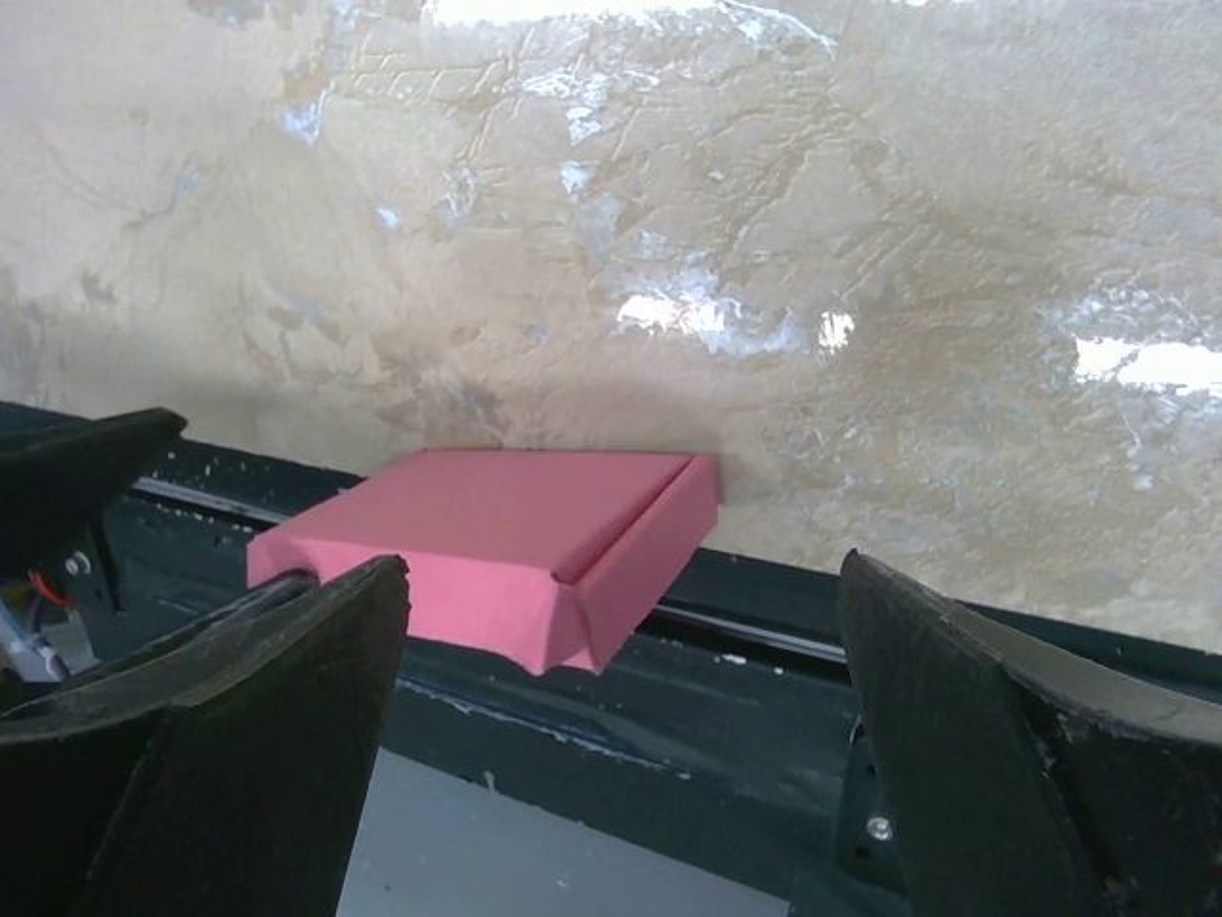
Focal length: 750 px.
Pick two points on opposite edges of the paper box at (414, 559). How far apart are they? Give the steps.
Actual size: about 13.8 cm
Edges: (248, 556), (684, 565)
Size in the image = sqrt((684 - 248)^2 + (565 - 556)^2) = 436 px
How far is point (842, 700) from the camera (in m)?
0.26
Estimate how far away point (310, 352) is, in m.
0.31
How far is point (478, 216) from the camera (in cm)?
25.2
